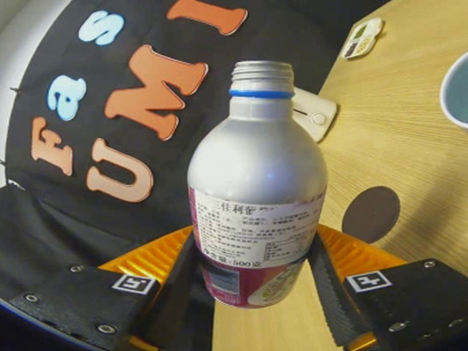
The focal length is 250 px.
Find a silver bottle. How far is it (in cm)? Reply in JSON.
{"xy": [257, 176], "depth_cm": 9.3}
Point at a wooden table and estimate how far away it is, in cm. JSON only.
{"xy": [439, 215], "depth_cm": 20.9}
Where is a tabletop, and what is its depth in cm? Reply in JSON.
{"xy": [423, 176], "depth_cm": 25.6}
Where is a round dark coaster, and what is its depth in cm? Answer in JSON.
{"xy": [371, 214], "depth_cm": 31.4}
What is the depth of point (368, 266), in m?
0.087
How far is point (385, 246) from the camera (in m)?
0.261
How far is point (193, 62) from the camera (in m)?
0.816
